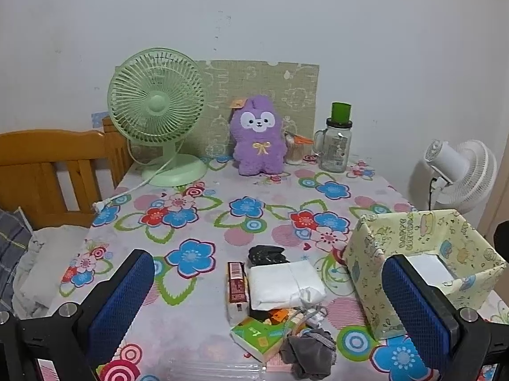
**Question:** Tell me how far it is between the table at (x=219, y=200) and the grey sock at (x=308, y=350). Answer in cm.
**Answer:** Just about 39.4 centimetres.

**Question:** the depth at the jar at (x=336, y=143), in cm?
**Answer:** About 71.5 centimetres from the camera.

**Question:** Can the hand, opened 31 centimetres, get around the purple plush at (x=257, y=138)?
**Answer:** Yes

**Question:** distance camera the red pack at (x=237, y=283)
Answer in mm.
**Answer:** Around 314 millimetres.

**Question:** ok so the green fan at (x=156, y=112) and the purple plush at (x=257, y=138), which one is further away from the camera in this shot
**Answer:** It would be the purple plush.

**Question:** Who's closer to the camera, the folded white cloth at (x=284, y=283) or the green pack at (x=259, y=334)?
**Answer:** The green pack is nearer.

